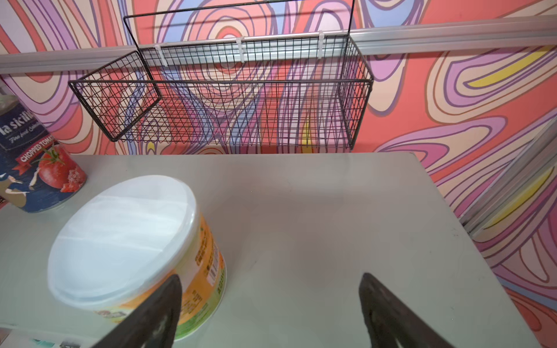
the blue tomato can axial distance ahead of gripper: 141 millimetres.
left/right shift for the blue tomato can: 258 millimetres to the left.
